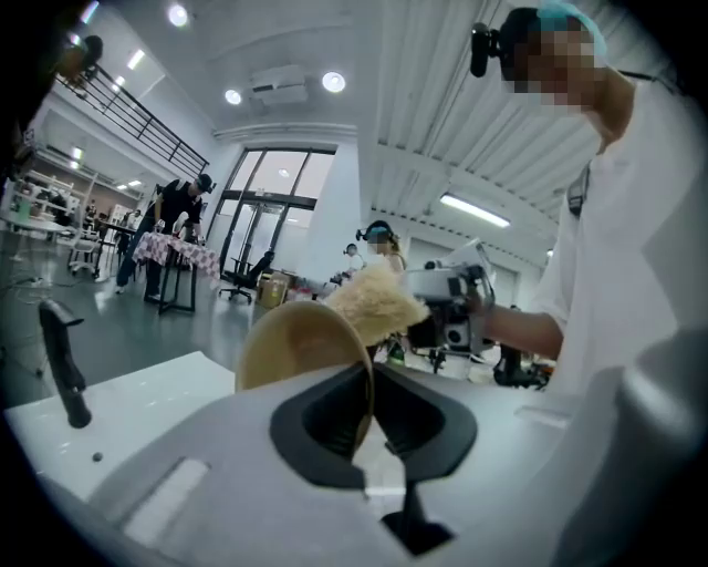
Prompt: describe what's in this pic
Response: A gripper with black fingers holds a tan bowl-like object while a person in a white shirt brings a fluffy beige item up to it with another device, in a bright workshop with other people working in the background.

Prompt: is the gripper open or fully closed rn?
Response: It's partly open, with the rim of a round tan object between its black fingers.

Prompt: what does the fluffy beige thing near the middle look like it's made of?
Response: Fuzzy, fleece-like fabric

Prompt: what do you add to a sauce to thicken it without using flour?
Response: A cornstarch slurry

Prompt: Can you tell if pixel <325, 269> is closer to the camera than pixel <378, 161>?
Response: No.

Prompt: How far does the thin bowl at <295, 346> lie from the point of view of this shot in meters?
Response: 0.13

